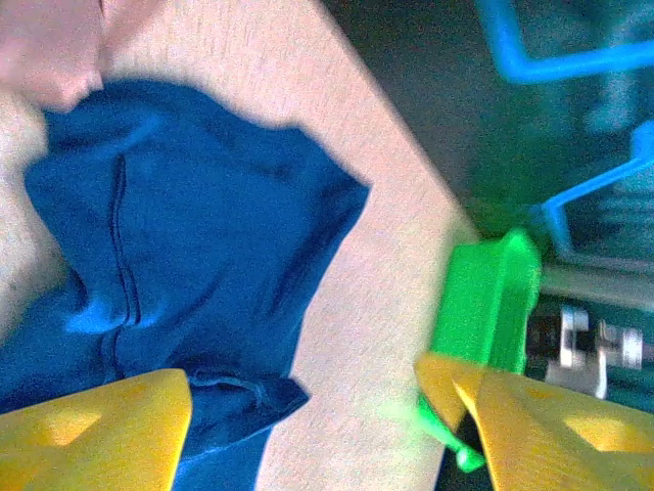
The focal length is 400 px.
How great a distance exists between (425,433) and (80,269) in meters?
0.648

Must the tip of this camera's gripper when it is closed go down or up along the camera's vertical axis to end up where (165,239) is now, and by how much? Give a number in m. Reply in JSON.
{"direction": "up", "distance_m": 0.038}

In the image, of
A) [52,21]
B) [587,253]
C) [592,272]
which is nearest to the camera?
[52,21]

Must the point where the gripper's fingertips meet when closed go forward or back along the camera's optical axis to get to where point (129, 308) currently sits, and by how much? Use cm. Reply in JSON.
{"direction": "forward", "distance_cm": 14.7}

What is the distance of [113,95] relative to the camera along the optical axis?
236 millimetres

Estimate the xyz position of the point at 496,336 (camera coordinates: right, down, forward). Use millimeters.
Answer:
(332, 179, 776)

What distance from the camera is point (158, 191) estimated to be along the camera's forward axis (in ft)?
0.855

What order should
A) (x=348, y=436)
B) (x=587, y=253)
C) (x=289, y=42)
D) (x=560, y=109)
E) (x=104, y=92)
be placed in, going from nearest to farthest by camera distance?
(x=104, y=92) → (x=289, y=42) → (x=560, y=109) → (x=348, y=436) → (x=587, y=253)

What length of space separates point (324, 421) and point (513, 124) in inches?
15.83

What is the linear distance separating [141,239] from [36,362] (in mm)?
88

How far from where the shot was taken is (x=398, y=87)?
0.451 metres

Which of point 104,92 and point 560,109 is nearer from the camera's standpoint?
point 104,92

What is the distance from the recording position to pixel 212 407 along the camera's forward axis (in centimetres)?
29.5

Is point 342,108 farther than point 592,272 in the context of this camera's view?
No

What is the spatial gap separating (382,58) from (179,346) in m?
0.341

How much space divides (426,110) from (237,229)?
0.938 feet

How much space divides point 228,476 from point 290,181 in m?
0.265

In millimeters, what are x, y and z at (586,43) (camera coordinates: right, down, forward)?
(215, -167, 326)

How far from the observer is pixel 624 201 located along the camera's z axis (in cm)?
51.0

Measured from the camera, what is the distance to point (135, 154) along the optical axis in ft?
0.796

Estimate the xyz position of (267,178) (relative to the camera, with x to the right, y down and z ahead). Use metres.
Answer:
(-0.051, -0.056, 0.338)

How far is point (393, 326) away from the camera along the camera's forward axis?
558mm

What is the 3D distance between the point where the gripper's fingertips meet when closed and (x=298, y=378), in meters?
0.341

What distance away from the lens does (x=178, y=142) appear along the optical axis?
0.873 feet

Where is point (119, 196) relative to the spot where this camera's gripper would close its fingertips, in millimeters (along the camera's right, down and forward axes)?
(-128, -63, 148)

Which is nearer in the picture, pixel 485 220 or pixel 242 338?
pixel 242 338

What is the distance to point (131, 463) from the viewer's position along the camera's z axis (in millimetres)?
68
